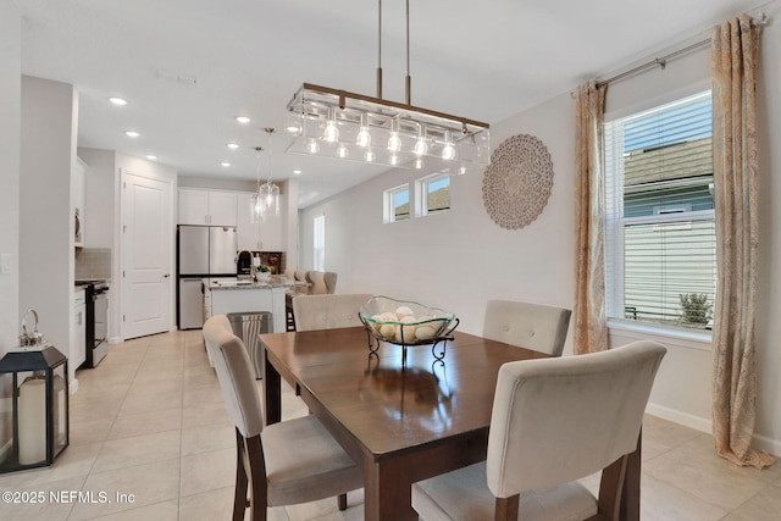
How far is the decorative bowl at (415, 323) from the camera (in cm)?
150.9
